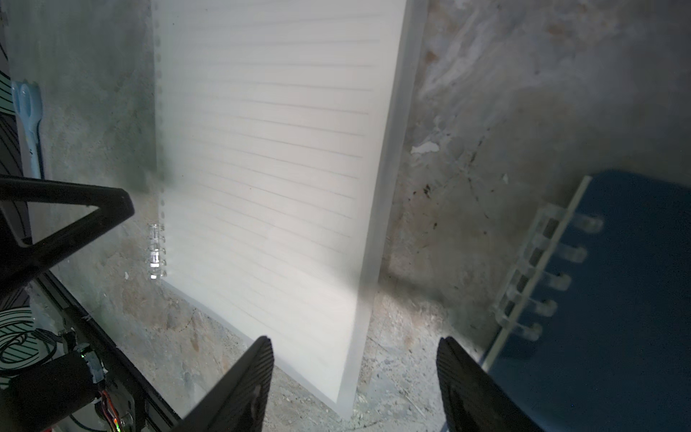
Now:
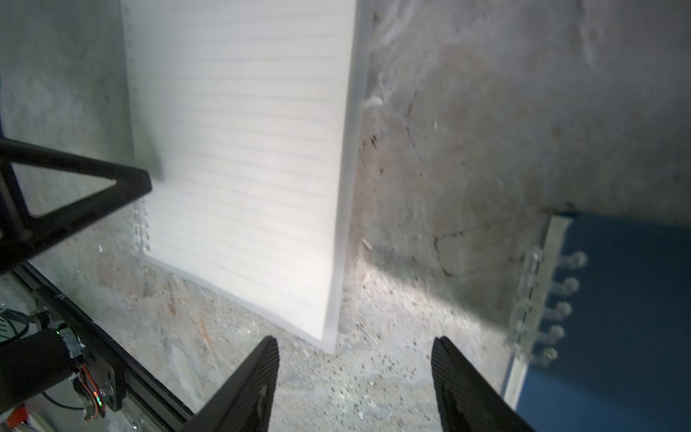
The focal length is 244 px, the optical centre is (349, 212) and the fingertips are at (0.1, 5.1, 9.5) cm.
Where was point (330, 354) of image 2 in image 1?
[352, 418]
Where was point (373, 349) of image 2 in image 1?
[419, 421]
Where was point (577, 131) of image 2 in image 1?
out of view
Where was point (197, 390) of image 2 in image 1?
out of view
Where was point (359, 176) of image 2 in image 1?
[407, 228]
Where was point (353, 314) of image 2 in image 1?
[396, 379]
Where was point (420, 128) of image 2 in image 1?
[485, 180]
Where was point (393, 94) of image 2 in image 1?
[452, 140]
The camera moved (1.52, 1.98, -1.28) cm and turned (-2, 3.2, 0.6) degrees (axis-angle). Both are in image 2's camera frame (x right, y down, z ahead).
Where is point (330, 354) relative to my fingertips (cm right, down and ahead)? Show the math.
Same point in image 1: (352, 418)
Lens distortion: small
Corrected for the turn = (352, 418) rotated by (2, -3.2, -0.6) degrees = (341, 404)
Disparity in y = 404 - 354 = 50 px
Pixels from centre = 404 - 212 = 192 px
Depth = (focal length * move down - pixels from centre * move ahead) / disparity = (244 * 1.98 - 192 * (-1.28)) / 50 = (483.12 - (-245.76)) / 50 = 728.88 / 50 = 14.6 cm
Right of the camera ≈ -1.2 cm
Down from the camera ≈ 7.9 cm
Offset = (right, down, depth) - fingertips = (-1.2, 7.9, 14.6) - (0.1, 5.1, 9.5) = (-1.3, 2.8, 5.1) cm
Between the fingers? no
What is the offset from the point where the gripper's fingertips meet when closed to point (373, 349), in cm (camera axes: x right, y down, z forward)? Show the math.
Same point in image 1: (419, 421)
Lens distortion: small
Corrected for the turn = (419, 421) rotated by (2, -3.2, -0.6) degrees = (405, 403)
Disparity in y = 403 - 349 = 54 px
Pixels from centre = 403 - 212 = 191 px
Depth = (focal length * move down - pixels from centre * move ahead) / disparity = (244 * 1.98 - 191 * (-1.28)) / 54 = (483.12 - (-244.48)) / 54 = 727.6 / 54 = 13.5 cm
Right of the camera ≈ 1.3 cm
Down from the camera ≈ 7.1 cm
Offset = (right, down, depth) - fingertips = (1.3, 7.1, 13.5) - (0.1, 5.1, 9.5) = (1.2, 2.0, 4.0) cm
Between the fingers? no
